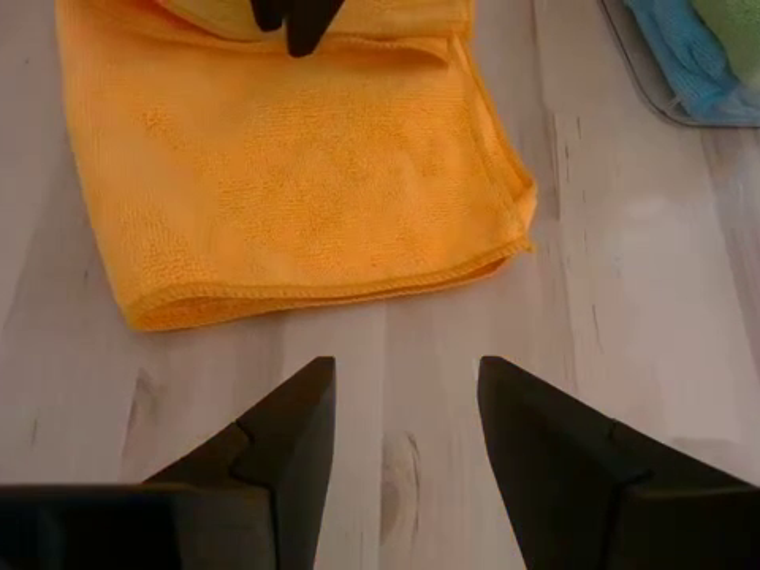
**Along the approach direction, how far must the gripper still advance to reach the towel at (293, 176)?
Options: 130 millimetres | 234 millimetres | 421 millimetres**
130 millimetres

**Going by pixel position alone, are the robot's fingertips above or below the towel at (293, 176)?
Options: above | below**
below

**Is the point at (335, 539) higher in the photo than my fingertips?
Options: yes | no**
no

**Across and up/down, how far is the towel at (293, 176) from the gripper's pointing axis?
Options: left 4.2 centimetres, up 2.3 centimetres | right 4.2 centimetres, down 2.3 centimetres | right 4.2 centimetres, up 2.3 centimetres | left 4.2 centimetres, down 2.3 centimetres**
left 4.2 centimetres, up 2.3 centimetres

